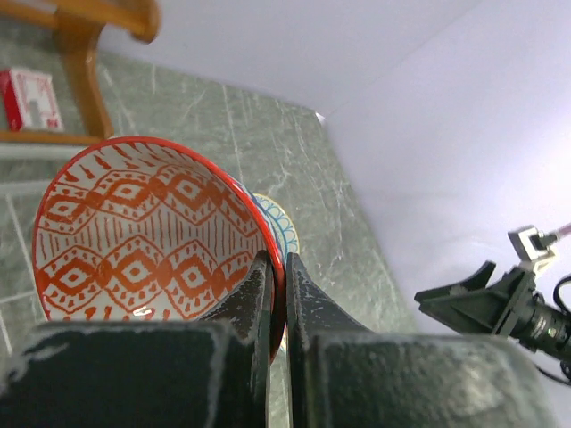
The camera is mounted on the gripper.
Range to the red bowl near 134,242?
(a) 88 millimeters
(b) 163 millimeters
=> (b) 163 millimeters
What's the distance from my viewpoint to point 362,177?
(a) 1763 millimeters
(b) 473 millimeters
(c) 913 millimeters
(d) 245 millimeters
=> (c) 913 millimeters
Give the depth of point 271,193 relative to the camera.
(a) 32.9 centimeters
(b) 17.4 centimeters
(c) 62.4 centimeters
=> (c) 62.4 centimeters
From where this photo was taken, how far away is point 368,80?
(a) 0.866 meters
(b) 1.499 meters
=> (a) 0.866 meters
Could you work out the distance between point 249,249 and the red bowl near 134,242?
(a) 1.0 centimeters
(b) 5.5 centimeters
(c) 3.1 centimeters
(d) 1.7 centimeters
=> (b) 5.5 centimeters
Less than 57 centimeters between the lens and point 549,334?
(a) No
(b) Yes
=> (b) Yes
